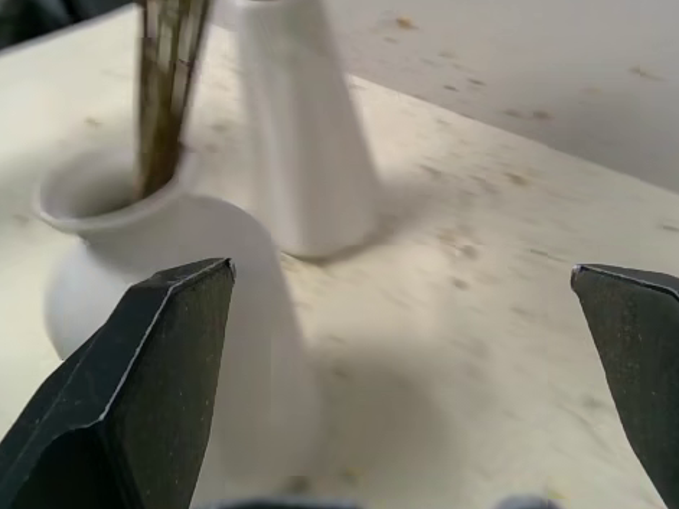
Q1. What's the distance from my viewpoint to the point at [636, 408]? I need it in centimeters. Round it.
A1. 8 cm

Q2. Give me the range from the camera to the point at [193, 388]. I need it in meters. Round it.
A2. 0.08 m

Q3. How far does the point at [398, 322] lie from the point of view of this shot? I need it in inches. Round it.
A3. 11 in

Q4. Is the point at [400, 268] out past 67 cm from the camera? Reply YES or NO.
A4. NO

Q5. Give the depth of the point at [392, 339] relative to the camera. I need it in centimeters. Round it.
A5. 28 cm

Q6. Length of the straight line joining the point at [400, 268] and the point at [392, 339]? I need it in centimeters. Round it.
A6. 5 cm

